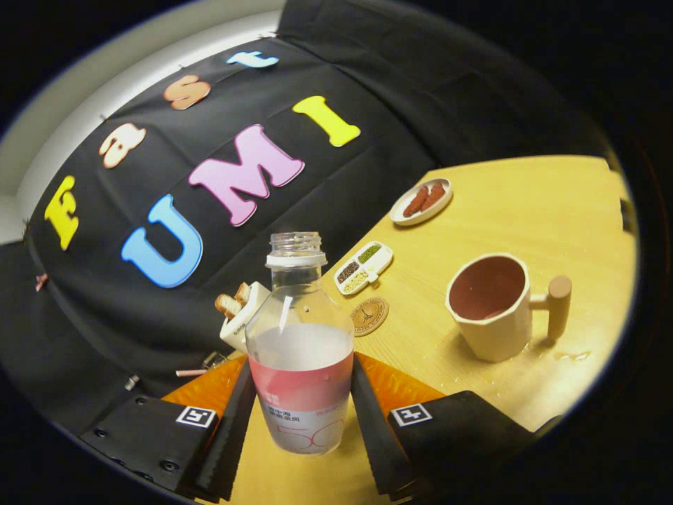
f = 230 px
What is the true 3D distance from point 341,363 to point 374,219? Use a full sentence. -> As the crow flies, point 341,363 to point 374,219 is 83.0 centimetres.
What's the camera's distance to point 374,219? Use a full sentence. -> The depth of point 374,219 is 89.0 centimetres.
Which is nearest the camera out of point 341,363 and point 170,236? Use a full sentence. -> In the depth comparison of point 341,363 and point 170,236, the closer one is point 341,363.
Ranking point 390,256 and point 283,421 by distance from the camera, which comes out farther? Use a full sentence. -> Of point 390,256 and point 283,421, the more distant from the viewpoint is point 390,256.
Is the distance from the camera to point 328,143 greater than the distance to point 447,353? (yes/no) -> Yes
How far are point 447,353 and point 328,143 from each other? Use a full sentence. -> The distance from point 447,353 to point 328,143 is 87.6 centimetres.
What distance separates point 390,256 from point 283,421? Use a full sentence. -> The real-world distance between point 390,256 and point 283,421 is approximately 51.2 centimetres.
